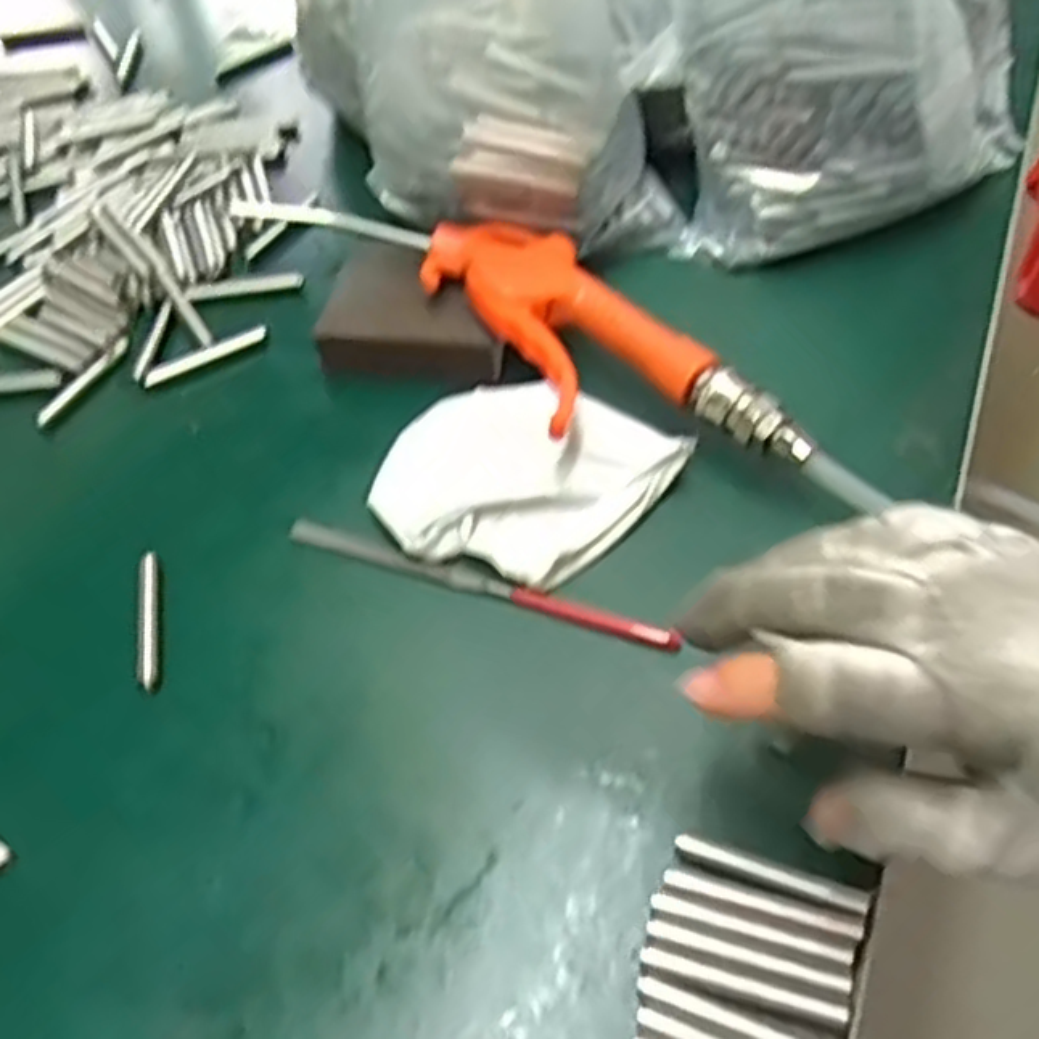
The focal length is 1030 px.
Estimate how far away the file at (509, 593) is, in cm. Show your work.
Opposite edges: (291, 529), (680, 644)
True span ≈ 15.4 cm
Apparent span = √((680 − 291)² + (644 − 529)²) = 406 px
Distance from the camera = focal length × true span / apparent span = 1030 × 15.4 / 406 = 39.1 cm
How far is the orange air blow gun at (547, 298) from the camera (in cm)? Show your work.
Opposite edges: (231, 204), (812, 451)
True span ≈ 27.4 cm
Apparent span = √((812 − 231)² + (451 − 204)²) = 631 px
Distance from the camera = focal length × true span / apparent span = 1030 × 27.4 / 631 = 44.7 cm
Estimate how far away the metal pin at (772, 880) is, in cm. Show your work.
Opposite edges: (674, 845), (870, 907)
True span ≈ 6.2 cm
Apparent span = √((870 − 674)² + (907 − 845)²) = 206 px
Distance from the camera = focal length × true span / apparent span = 1030 × 6.2 / 206 = 31.0 cm
